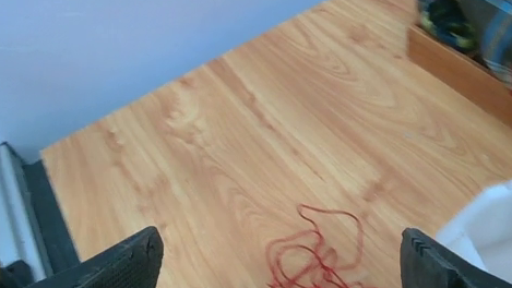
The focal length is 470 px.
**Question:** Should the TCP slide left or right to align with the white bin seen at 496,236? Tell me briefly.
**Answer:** Right, as far as I can tell.

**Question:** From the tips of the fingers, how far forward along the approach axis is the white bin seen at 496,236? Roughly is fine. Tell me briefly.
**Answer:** The white bin seen at 496,236 is 138 mm ahead.

